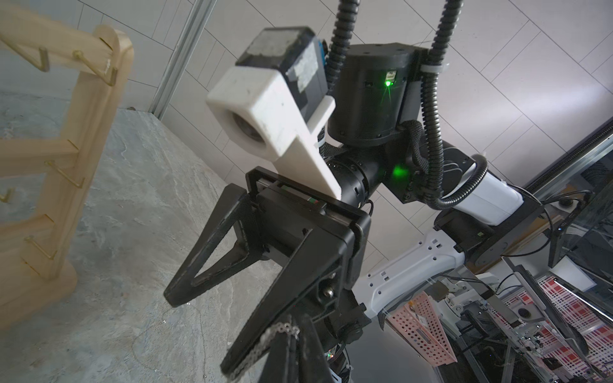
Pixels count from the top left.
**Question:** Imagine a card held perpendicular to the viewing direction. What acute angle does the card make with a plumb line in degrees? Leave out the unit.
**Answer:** 16

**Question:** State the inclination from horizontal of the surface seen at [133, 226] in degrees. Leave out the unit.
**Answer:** 0

